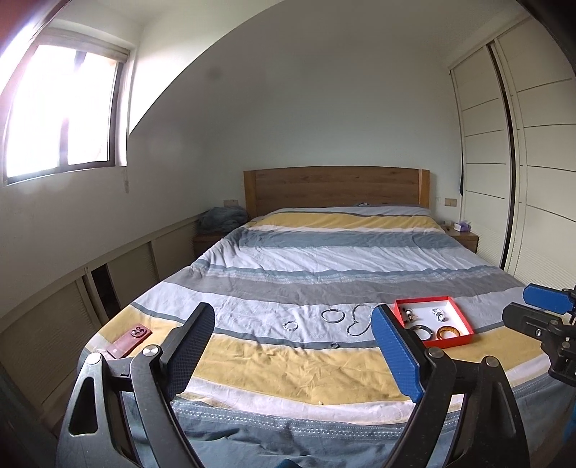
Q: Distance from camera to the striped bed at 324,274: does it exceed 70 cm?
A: yes
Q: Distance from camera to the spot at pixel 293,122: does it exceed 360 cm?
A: no
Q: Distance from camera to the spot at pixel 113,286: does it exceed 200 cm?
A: no
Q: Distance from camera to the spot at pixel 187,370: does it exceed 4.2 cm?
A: yes
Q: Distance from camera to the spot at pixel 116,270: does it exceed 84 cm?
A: yes
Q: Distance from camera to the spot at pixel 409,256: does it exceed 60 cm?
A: yes
